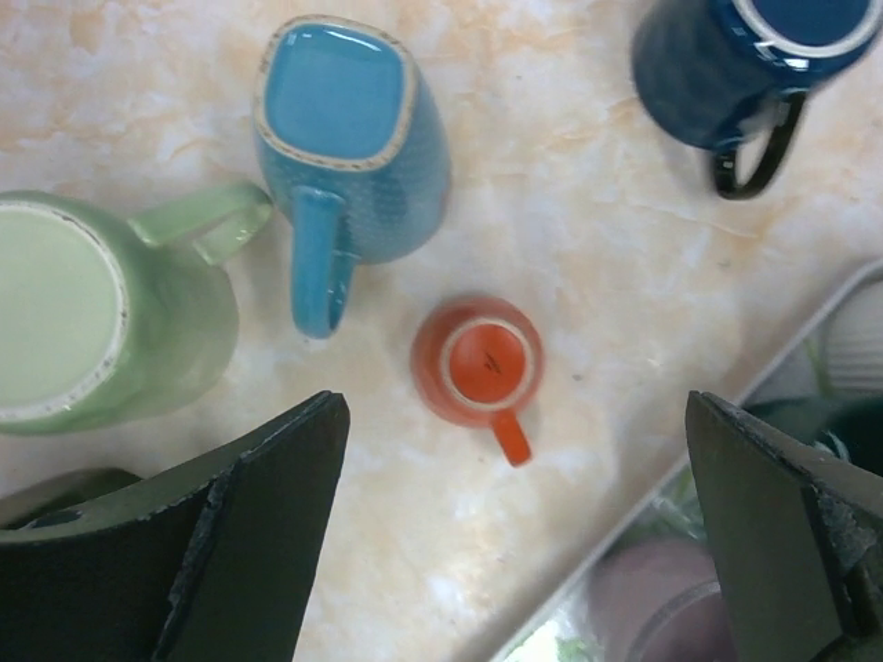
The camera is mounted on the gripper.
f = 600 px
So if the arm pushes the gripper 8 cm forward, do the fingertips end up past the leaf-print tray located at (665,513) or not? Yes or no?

yes

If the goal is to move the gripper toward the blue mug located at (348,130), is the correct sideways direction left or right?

left

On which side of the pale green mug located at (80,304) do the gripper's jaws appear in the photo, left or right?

right

